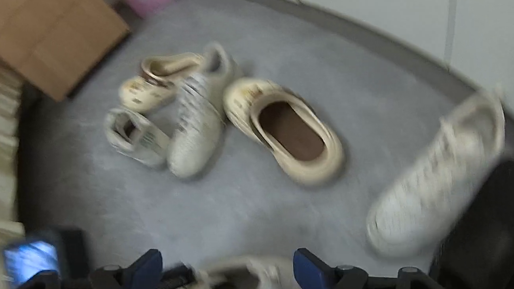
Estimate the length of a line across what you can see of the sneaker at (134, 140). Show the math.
Actual size ~ 9.4 cm
Edges: (127, 156), (146, 118)
Apparent size = sqrt((146 - 127)**2 + (156 - 118)**2) = 42 px
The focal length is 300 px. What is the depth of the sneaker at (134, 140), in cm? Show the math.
Depth = focal length * actual size / apparent size = 300 * 9.4 / 42 = 67.1 cm
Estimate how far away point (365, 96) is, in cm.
55.4
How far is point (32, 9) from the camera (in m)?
0.678
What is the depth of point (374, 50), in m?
0.476
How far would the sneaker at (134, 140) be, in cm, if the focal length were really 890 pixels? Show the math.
Depth = focal length * actual size / apparent size = 890 * 9.4 / 42 = 199.2 cm
